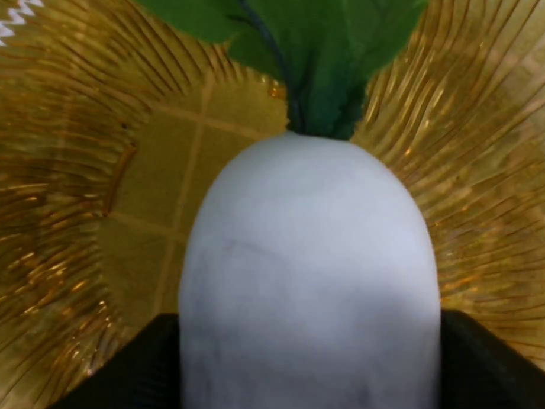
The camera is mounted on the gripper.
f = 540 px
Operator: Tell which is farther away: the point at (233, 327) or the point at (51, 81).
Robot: The point at (51, 81), I'd say.
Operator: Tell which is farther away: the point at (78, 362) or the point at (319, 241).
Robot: The point at (78, 362), I'd say.
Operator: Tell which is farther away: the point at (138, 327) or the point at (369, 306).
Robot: The point at (138, 327), I'd say.
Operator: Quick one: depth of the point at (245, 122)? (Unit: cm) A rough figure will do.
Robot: The depth is 16 cm.
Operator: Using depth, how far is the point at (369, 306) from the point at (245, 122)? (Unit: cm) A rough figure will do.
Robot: I get 9 cm.
